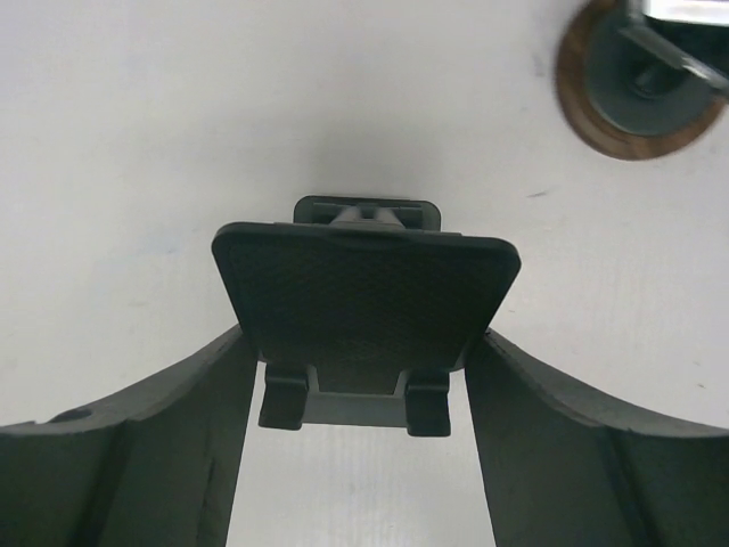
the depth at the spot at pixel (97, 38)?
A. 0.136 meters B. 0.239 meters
B
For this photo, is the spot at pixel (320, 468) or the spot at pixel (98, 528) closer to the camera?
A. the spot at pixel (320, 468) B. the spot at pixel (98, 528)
B
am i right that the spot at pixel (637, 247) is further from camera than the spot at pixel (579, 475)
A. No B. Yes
B
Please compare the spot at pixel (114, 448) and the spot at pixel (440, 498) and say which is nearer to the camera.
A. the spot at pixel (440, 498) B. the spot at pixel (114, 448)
B
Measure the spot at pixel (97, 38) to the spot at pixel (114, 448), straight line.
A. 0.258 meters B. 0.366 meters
A
